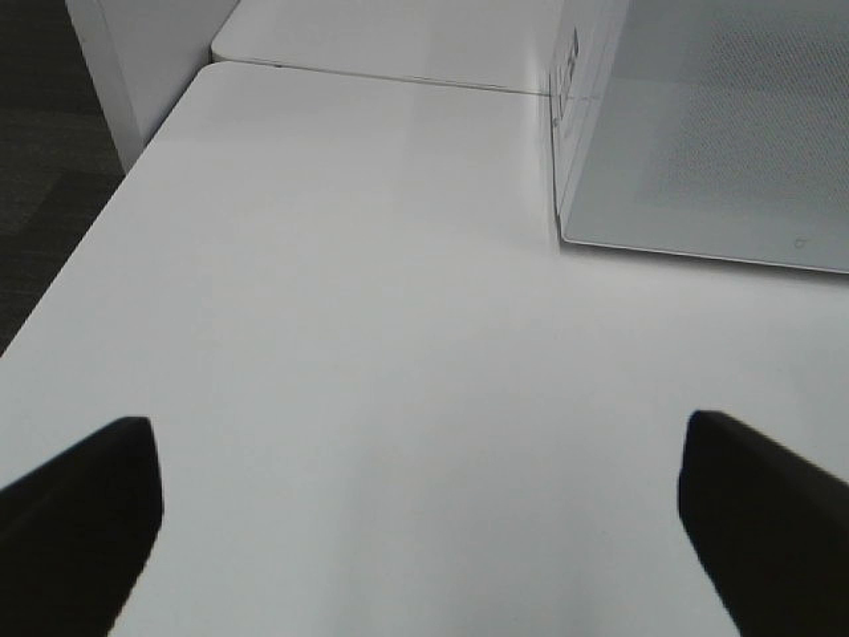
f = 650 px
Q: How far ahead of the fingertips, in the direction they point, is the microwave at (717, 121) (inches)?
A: 10.7 inches from the fingertips.
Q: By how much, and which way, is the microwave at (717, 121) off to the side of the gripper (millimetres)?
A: Approximately 168 millimetres right.
